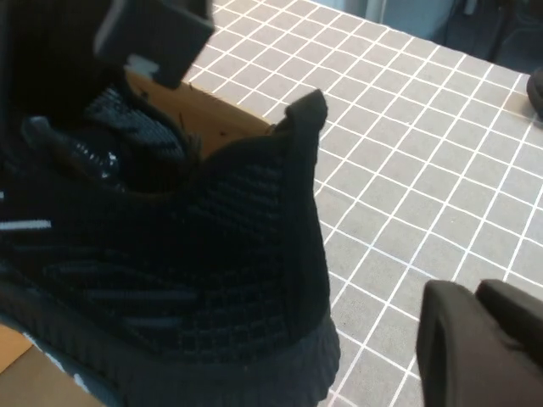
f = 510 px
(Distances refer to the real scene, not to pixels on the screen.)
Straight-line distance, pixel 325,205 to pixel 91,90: 351 millimetres.
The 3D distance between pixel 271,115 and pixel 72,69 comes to 430 millimetres.
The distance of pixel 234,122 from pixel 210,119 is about 27 millimetres.
